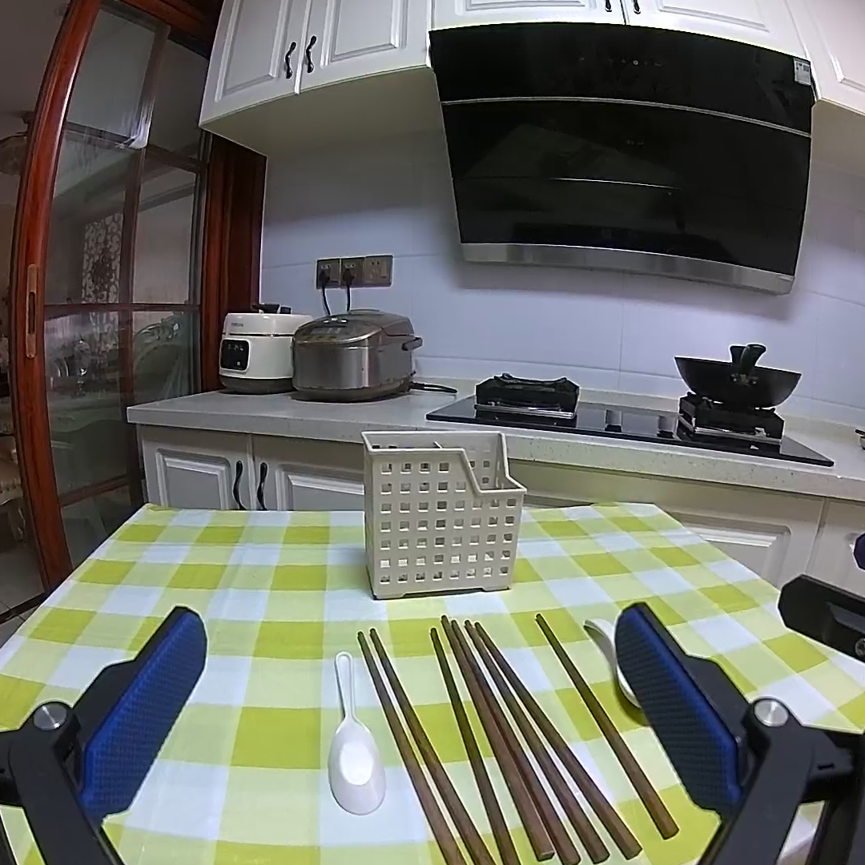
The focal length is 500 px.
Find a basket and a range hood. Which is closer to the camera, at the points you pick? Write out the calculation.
Basket: at (442, 496), depth ≈ 44.7 cm
Range hood: at (597, 145), depth ≈ 90.5 cm
Depths: 44.7 < 90.5
Closer: basket
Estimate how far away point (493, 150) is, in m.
0.997
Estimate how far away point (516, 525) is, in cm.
47.0
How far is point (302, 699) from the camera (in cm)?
32.3
